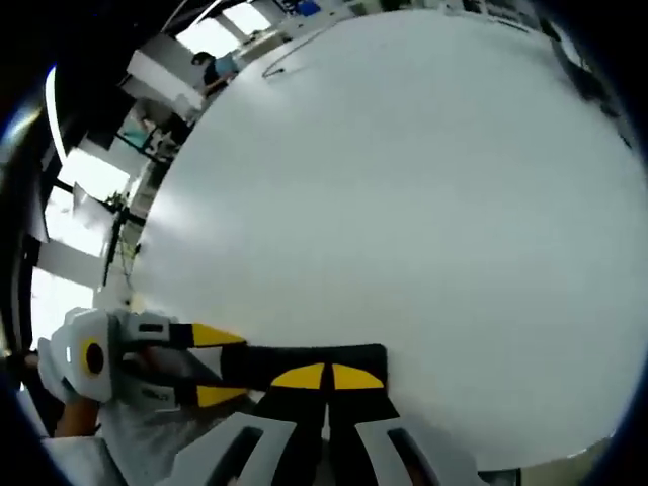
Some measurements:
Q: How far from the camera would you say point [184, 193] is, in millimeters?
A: Roughly 377 millimeters from the viewpoint.
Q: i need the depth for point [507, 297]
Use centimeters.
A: About 9.7 centimeters from the camera.
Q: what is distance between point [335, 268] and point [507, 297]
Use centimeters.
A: The distance is about 12.4 centimeters.
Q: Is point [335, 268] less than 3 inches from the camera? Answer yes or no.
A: No
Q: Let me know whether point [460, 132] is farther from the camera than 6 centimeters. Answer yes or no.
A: Yes
